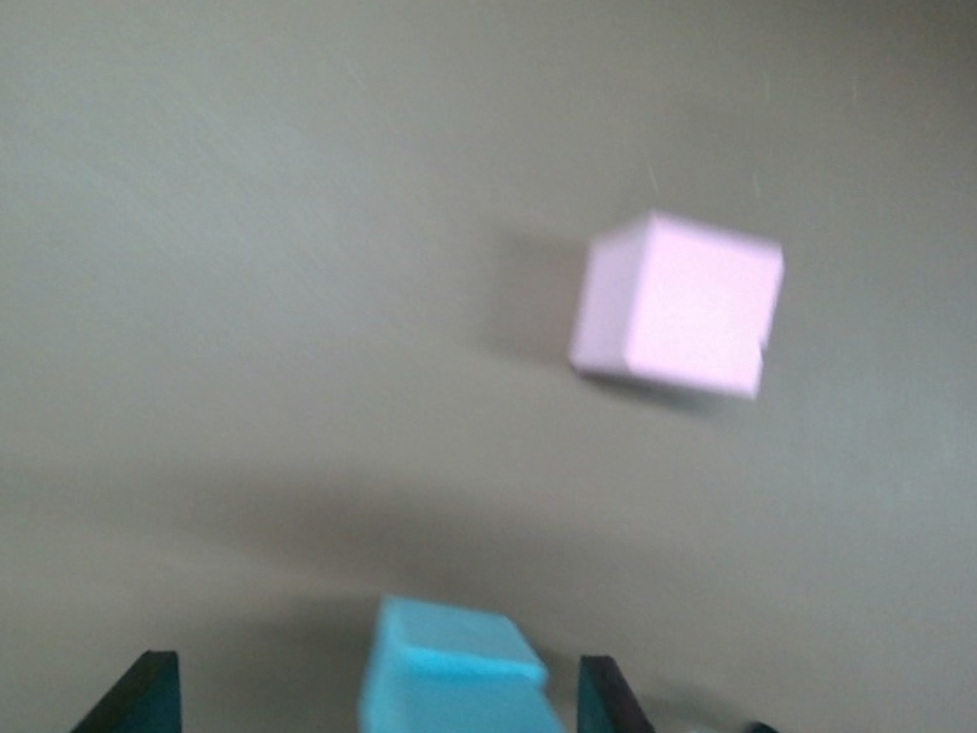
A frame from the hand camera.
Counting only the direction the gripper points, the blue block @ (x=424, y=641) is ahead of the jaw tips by 12.2 centimetres.
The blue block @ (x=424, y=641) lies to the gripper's right.
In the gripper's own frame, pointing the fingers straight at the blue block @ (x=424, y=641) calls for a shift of 1.0 centimetres right and 4.6 centimetres down.
